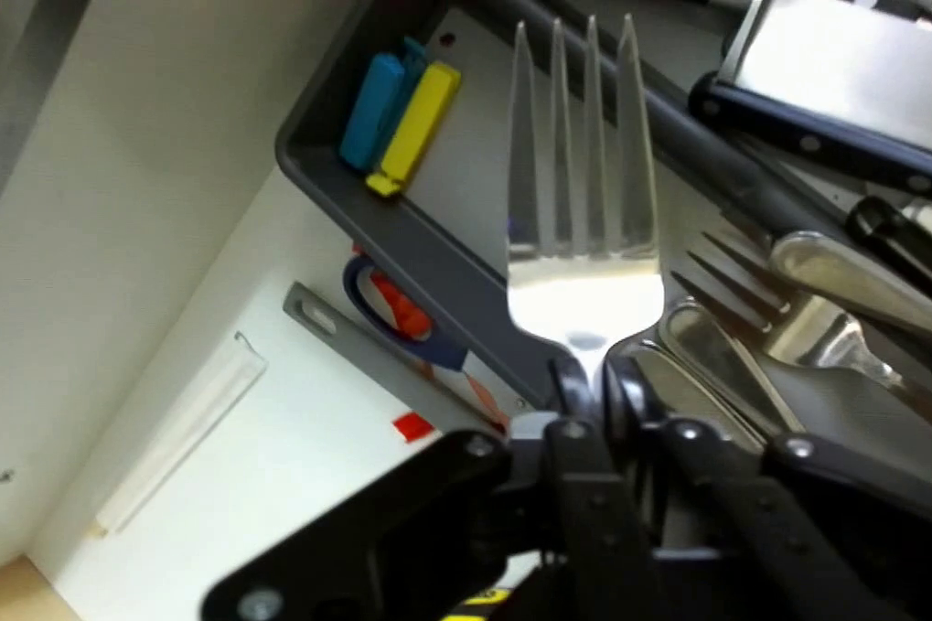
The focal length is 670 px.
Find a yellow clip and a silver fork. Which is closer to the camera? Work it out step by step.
Yellow clip: pixel (440, 79), depth ≈ 29.4 cm
Silver fork: pixel (586, 291), depth ≈ 16.7 cm
Comparison: 16.7 < 29.4
Answer: silver fork
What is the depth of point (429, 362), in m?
0.334
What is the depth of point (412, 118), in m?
0.300
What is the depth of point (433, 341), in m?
0.329
